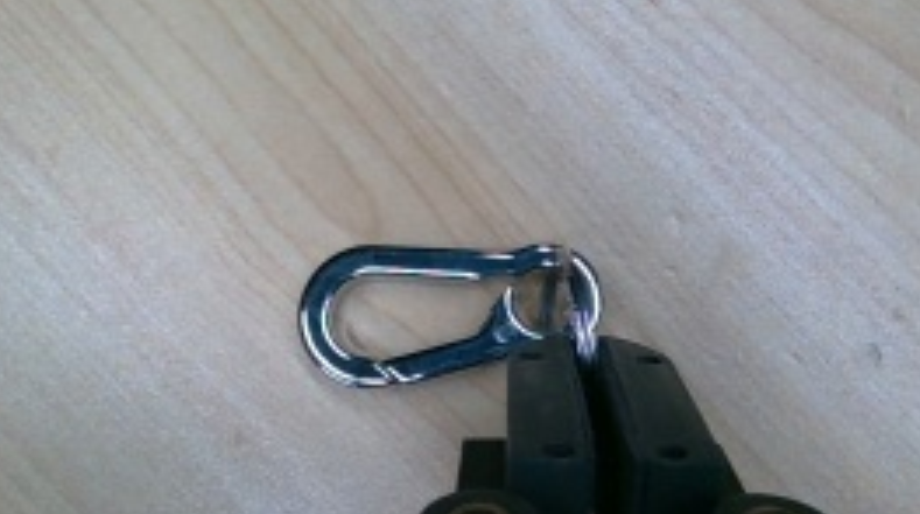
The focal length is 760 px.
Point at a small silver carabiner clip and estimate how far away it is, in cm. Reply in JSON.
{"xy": [369, 260], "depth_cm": 12.5}
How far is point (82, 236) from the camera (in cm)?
12.4
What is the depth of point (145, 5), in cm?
12.4
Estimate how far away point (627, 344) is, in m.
0.114
